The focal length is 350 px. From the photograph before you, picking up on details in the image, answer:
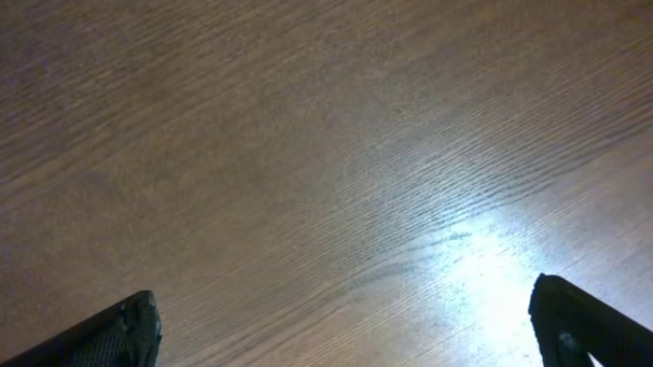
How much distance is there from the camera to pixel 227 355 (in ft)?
0.804

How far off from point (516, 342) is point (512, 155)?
0.163m

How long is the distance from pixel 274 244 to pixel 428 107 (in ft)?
0.451

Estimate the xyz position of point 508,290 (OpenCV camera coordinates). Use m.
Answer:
(0.146, 0.085, 0.278)

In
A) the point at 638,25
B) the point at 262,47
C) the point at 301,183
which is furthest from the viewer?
the point at 638,25

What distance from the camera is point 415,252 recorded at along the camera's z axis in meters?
0.254

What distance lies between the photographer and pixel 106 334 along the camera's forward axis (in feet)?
0.229

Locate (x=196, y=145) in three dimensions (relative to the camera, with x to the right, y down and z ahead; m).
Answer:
(-0.078, -0.023, 0.210)

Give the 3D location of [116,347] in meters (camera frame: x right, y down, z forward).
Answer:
(-0.044, 0.034, 0.073)

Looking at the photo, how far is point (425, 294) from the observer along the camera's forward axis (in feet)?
0.867

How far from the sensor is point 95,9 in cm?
18.5

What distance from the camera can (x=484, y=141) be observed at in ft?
0.803

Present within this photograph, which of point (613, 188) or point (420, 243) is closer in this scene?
point (420, 243)

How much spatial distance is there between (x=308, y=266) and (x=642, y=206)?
28.0 centimetres

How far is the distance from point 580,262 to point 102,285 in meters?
0.357

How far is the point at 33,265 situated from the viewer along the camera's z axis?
8.19 inches

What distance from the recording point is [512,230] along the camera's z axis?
0.266m

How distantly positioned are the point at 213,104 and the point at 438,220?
0.170m

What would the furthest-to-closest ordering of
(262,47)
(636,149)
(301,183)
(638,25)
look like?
(636,149), (638,25), (301,183), (262,47)

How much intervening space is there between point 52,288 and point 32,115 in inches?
4.13

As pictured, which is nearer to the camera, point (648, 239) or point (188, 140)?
point (188, 140)

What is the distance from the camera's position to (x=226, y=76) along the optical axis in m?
0.205

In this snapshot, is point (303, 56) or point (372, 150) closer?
point (303, 56)
